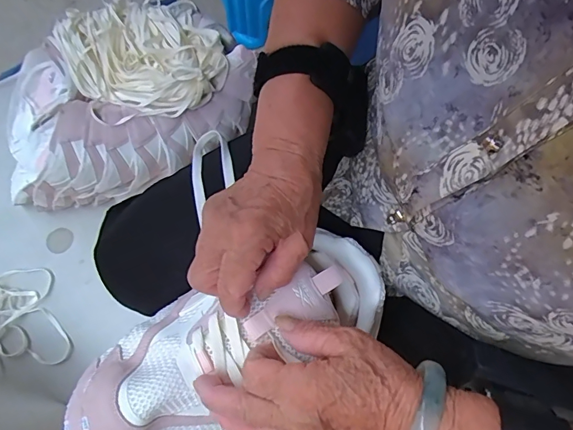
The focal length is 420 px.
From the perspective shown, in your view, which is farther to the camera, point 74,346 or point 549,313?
point 74,346

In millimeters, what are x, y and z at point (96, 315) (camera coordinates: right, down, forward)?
(-338, 179, 747)

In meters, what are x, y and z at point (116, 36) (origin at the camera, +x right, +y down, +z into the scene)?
(-0.288, -0.302, 0.709)

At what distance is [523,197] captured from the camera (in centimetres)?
20.8

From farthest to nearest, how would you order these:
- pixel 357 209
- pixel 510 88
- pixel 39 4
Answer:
pixel 39 4, pixel 357 209, pixel 510 88

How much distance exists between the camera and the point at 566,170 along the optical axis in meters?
0.187

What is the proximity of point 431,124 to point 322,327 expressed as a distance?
0.143m

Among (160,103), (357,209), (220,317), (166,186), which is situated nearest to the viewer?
(220,317)

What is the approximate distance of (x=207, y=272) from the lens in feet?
0.903

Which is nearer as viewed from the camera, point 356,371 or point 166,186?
point 356,371

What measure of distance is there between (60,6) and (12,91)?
0.304 m

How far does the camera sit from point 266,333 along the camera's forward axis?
0.304 m

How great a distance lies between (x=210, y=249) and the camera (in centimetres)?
27.4

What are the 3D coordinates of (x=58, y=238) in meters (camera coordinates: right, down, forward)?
(-0.428, 0.045, 0.789)

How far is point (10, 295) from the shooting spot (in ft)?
2.499

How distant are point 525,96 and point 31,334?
2.753 ft

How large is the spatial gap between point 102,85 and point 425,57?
0.629 metres

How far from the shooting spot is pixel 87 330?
745 mm

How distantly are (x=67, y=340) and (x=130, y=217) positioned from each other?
19.15 inches

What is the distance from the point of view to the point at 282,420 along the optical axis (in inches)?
9.80

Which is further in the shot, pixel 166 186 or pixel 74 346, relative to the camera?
pixel 74 346

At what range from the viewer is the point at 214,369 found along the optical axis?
29.8cm

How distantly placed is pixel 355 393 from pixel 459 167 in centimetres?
13.9
